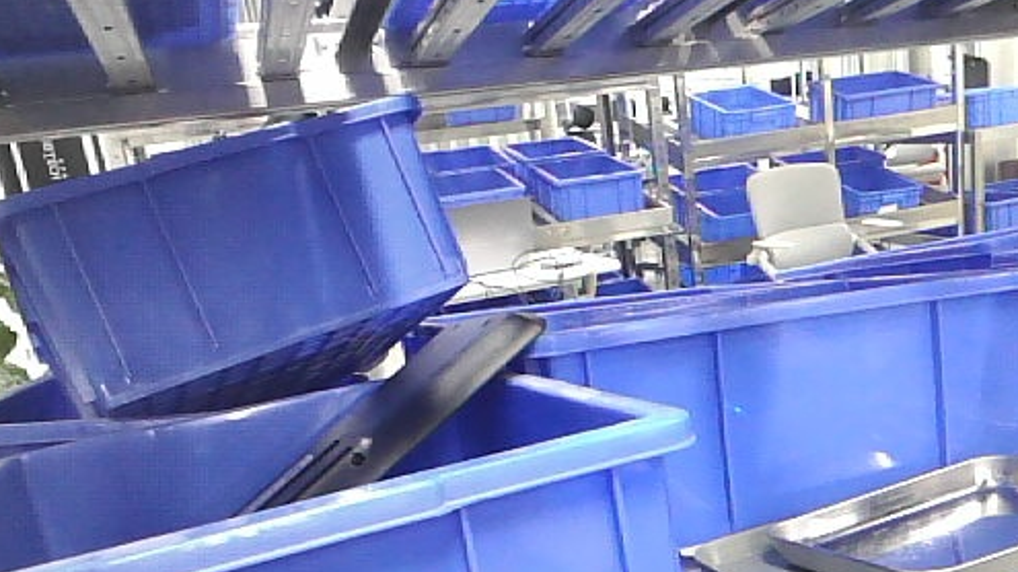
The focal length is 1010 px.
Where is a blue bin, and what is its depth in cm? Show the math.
Pixel: (249, 268)
Endpoints: (27, 325), (444, 220)
Apparent size = √((444 − 27)² + (325 − 220)²) = 430 px
Physical size ≈ 33.7 cm
Depth = focal length × physical size ÷ apparent size = 1010 × 33.7 ÷ 430 = 79.2 cm
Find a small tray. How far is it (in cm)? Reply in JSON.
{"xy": [934, 538], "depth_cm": 72.0}
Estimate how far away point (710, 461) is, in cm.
75.1
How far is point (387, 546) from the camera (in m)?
0.397
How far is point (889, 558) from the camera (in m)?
0.689
